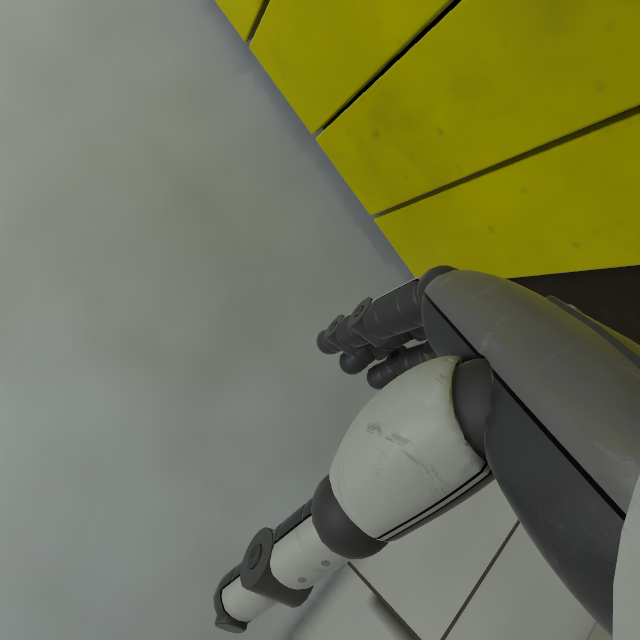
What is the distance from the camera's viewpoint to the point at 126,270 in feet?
2.138

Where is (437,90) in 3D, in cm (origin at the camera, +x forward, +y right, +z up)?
(48.7, 13.4, 26.2)

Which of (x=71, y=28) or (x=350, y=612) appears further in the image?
(x=350, y=612)

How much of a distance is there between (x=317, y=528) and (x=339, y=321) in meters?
0.090

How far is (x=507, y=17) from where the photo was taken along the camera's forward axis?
385 millimetres

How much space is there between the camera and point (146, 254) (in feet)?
2.176

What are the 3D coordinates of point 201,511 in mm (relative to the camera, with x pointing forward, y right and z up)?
(700, -195, -314)

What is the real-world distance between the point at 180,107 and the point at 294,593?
742 millimetres

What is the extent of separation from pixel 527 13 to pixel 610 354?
0.434 metres

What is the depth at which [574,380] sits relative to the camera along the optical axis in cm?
6.0

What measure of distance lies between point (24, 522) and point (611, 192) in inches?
33.02

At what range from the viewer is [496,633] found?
1.836ft

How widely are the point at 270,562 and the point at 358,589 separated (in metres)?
0.778

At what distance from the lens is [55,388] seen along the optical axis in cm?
61.4

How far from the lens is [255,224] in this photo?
28.96 inches

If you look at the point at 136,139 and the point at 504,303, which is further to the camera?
the point at 136,139

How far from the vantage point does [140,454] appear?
2.170ft

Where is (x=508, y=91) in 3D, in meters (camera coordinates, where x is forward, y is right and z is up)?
(0.432, 0.191, 0.231)

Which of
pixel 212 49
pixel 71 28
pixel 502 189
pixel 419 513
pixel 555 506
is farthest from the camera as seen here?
pixel 212 49

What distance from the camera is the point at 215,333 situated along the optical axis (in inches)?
27.88

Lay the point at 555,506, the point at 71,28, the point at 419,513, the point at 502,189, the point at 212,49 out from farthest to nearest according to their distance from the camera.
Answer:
the point at 212,49, the point at 71,28, the point at 502,189, the point at 419,513, the point at 555,506

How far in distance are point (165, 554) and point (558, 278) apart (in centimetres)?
72.5
